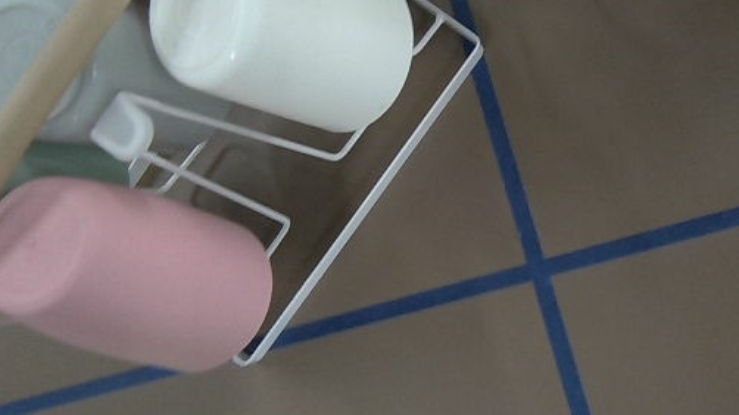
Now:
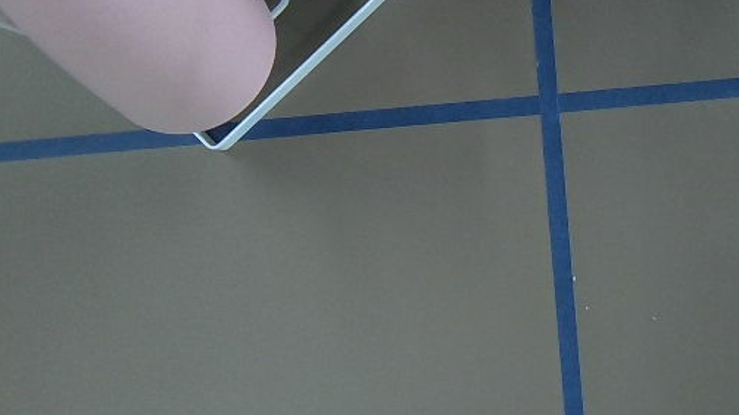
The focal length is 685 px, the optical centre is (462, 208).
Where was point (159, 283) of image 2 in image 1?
out of view
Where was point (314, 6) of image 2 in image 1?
[315, 220]
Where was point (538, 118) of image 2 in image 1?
[530, 285]
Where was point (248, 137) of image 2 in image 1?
[275, 347]
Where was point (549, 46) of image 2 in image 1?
[528, 217]
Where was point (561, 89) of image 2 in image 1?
[547, 254]
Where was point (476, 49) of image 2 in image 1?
[461, 232]
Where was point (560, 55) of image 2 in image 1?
[539, 223]
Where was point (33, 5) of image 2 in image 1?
[42, 322]
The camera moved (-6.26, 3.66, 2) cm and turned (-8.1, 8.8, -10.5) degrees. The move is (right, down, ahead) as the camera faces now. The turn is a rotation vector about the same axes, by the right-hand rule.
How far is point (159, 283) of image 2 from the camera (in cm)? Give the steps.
Match in image 1: out of view, so can't triangulate
Depth ≈ 35.9 cm
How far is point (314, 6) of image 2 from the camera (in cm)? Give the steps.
Match in image 1: (315, 220)
Lens distortion: small
Corrected for the turn = (315, 220) rotated by (8.1, -8.8, 10.5) degrees = (208, 83)
Shift in x = 208 - 314 = -106 px
Pixels from centre = 208 - 462 = -254 px
Depth = (focal length · move right - pixels from centre · move ahead) / shift = (685 · (-6.26) - (-254) · 2) / (-106) = (-4288.1 - (-508)) / (-106) = -3780.1 / (-106) = 35.7 cm
